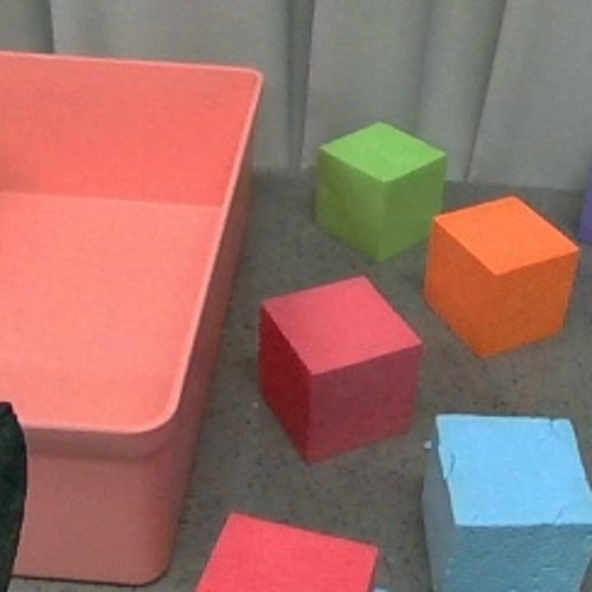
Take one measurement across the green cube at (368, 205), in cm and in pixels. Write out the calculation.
Real size ≈ 8.4 cm
Edges: (350, 246), (401, 132)
Size in the image = √((401 − 350)² + (246 − 132)²) = 125 px
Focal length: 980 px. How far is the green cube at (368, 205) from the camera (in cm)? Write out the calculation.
Depth = focal length × real size ÷ size in the image = 980 × 8.4 ÷ 125 = 65.9 cm
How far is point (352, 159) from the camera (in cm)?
63.2
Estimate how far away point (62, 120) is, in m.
0.64
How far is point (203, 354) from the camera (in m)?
0.45
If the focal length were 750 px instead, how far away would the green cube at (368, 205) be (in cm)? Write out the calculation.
Depth = focal length × real size ÷ size in the image = 750 × 8.4 ÷ 125 = 50.4 cm
